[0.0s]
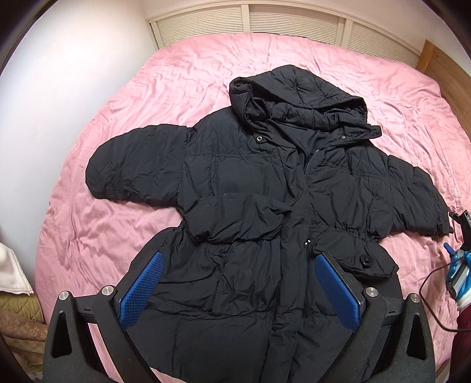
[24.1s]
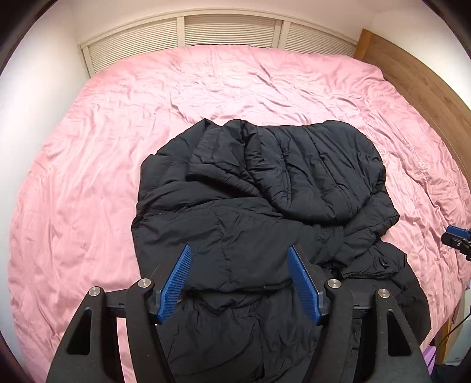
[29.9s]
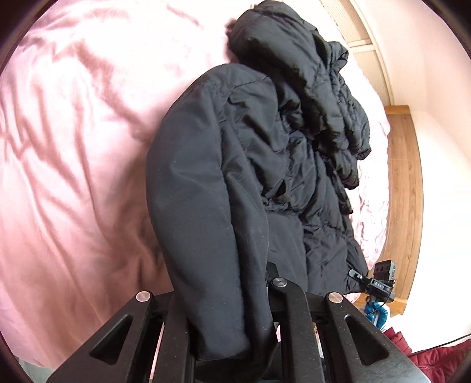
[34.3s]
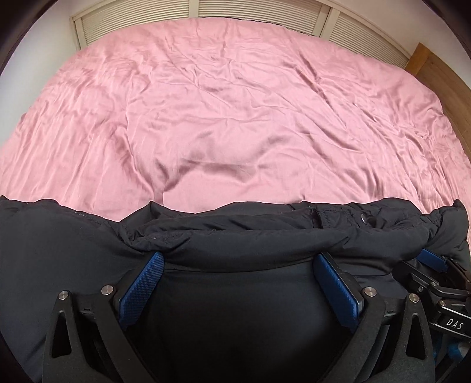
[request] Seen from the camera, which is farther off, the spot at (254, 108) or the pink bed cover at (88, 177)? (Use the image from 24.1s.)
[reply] The spot at (254, 108)
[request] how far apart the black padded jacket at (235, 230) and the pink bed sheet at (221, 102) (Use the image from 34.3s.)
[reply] 21.2 centimeters
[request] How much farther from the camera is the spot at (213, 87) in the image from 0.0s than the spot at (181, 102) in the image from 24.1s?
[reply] 7.6 centimeters
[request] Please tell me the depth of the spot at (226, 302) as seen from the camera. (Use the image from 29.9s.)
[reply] 6.3 centimeters
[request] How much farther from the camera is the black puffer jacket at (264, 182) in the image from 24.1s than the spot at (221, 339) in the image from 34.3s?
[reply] 18.9 centimeters
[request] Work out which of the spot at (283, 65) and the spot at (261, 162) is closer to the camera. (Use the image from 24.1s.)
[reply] The spot at (261, 162)
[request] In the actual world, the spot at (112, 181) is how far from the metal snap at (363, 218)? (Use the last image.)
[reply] 27.4 centimeters
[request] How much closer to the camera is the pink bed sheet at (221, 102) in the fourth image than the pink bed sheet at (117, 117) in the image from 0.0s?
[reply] 28.2 centimeters
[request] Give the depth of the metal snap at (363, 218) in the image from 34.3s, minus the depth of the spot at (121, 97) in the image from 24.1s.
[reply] -35.9 centimeters
